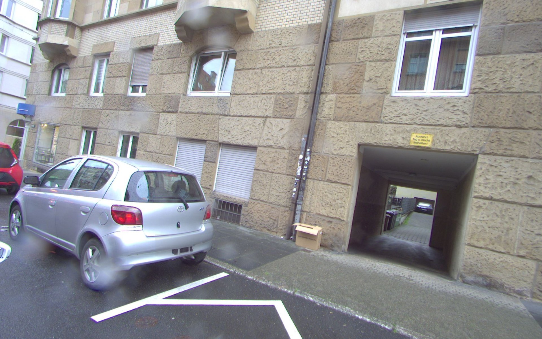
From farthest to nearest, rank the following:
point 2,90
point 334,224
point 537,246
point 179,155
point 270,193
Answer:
point 2,90
point 179,155
point 270,193
point 334,224
point 537,246

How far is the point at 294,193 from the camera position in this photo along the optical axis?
6.69m

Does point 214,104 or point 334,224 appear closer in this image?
point 334,224

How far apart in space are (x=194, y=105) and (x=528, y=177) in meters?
8.28

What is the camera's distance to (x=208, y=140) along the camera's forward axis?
850cm

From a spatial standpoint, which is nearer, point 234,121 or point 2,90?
point 234,121

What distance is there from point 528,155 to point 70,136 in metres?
16.0

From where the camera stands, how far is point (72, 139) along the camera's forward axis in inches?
504

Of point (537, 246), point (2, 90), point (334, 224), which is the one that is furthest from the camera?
point (2, 90)

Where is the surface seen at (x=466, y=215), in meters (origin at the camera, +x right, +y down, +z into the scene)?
(4.01, 0.76, 5.73)

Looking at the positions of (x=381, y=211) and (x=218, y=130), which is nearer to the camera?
(x=218, y=130)

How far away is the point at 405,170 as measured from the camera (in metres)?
9.95

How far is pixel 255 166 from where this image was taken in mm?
7511

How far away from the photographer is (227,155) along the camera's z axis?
8235 mm

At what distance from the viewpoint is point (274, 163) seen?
23.7 ft

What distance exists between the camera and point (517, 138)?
4.83 m

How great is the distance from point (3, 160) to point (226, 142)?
610cm

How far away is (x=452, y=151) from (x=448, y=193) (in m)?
9.32

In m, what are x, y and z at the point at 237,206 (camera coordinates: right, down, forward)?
(-0.99, 0.82, 8.05)

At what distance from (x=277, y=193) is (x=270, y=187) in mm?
282

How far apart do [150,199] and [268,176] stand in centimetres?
399

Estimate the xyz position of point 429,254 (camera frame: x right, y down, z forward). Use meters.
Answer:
(6.00, 2.84, 10.64)

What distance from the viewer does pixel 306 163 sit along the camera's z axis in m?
6.66
